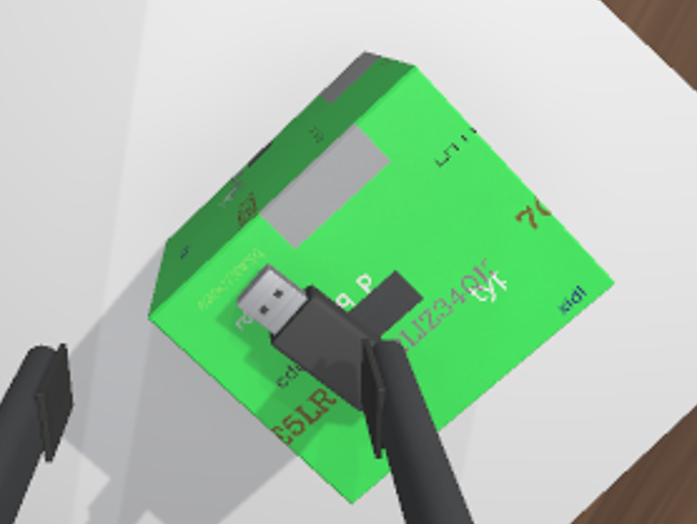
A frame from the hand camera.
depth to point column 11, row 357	22.8 cm
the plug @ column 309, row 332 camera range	16.6 cm
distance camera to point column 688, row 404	27.9 cm
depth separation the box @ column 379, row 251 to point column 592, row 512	11.8 cm
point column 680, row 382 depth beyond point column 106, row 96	7.3 cm
